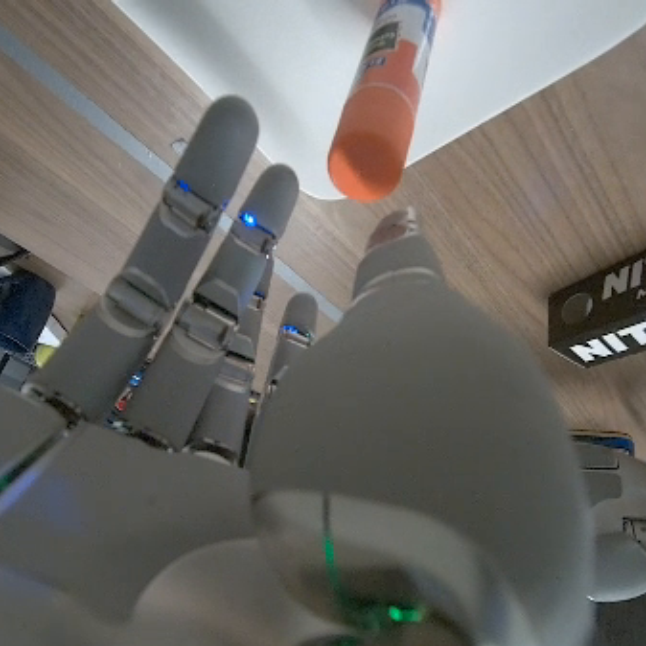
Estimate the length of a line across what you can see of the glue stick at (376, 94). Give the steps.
Actual size ≈ 2.3 cm
Edges: (352, 89), (417, 105)
Size in the image = √((417 − 352)² + (105 − 89)²) = 67 px
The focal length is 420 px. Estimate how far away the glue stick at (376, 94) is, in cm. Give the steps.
Distance = focal length × actual size / size in the image = 420 × 2.3 / 67 = 14.4 cm
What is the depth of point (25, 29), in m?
0.26
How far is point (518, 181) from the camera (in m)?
0.26
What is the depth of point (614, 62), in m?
0.20
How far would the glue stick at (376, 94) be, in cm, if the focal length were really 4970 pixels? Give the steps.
Distance = focal length × actual size / size in the image = 4970 × 2.3 / 67 = 170.6 cm
